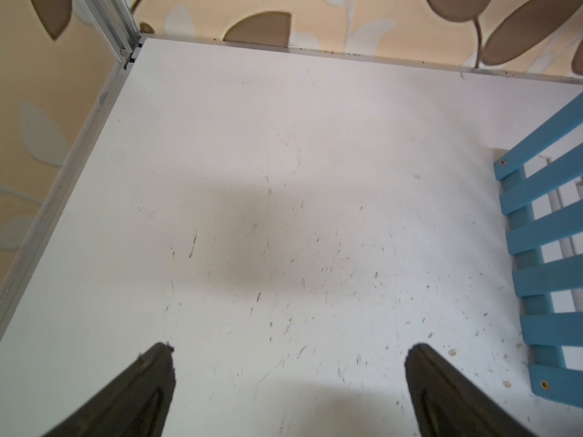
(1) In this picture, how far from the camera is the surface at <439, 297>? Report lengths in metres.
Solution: I'd say 0.218 metres.
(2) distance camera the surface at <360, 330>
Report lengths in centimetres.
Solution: 20.7 centimetres.
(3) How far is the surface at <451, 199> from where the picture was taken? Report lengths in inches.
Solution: Roughly 10.0 inches.
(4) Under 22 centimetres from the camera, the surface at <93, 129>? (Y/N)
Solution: N.
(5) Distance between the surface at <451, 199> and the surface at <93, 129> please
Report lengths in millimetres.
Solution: Close to 441 millimetres.
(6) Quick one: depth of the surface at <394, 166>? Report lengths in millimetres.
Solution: Looks like 266 millimetres.
